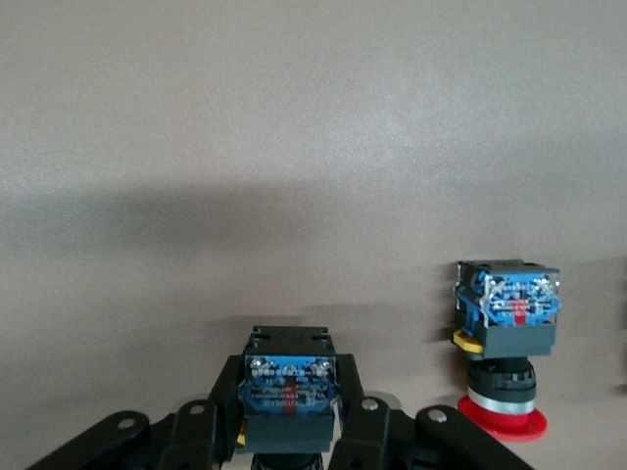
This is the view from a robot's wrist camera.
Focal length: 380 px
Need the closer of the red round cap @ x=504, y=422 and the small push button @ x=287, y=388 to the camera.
the small push button
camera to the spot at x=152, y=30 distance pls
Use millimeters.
approximately 157 millimeters
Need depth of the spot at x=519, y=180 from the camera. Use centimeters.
approximately 18 centimeters
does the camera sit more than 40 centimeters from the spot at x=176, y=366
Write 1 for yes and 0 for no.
0
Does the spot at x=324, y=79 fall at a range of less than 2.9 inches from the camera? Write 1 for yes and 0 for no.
0
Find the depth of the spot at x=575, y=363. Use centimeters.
approximately 20 centimeters
